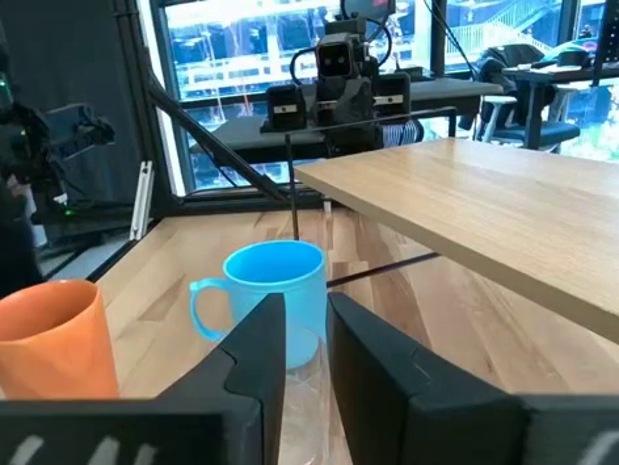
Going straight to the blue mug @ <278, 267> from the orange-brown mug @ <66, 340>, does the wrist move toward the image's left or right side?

right

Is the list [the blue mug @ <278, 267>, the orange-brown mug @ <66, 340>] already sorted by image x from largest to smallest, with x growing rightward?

yes

